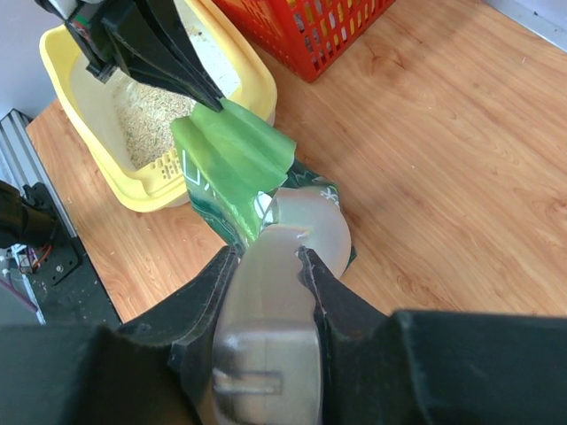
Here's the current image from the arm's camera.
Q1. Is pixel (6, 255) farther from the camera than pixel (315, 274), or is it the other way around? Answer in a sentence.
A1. Between pixel (6, 255) and pixel (315, 274), the object deeper in the scene is pixel (6, 255).

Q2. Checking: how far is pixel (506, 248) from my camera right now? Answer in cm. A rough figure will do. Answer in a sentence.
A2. The z-distance from the camera to pixel (506, 248) is 46 cm.

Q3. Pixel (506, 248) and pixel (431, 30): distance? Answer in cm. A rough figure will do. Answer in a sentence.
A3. The real-world distance between pixel (506, 248) and pixel (431, 30) is approximately 32 cm.

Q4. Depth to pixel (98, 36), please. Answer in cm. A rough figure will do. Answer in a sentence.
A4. Along the camera's viewing axis, pixel (98, 36) is 24 cm out.

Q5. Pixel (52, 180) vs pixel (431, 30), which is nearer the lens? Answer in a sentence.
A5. From the camera's viewpoint, the closer of pixel (52, 180) and pixel (431, 30) is pixel (431, 30).

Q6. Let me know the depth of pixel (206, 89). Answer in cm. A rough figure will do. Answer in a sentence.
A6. In camera coordinates, pixel (206, 89) has a depth of 30 cm.

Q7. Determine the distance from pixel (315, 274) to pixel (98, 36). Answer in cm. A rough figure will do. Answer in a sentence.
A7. The estimated distance from pixel (98, 36) to pixel (315, 274) is 22 cm.

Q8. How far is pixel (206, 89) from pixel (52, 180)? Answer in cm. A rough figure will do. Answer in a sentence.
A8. A string stretched from pixel (206, 89) to pixel (52, 180) would measure 54 cm.

